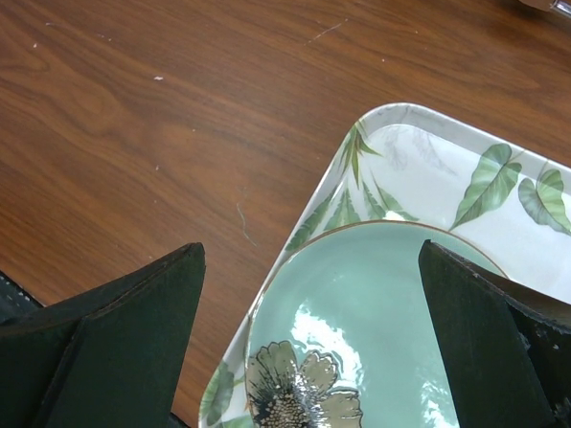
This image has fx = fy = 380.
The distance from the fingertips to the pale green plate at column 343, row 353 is 15.1 cm.
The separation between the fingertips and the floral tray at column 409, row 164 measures 17.1 cm.
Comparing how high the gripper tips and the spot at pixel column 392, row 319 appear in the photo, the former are higher.
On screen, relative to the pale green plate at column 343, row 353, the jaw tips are higher.
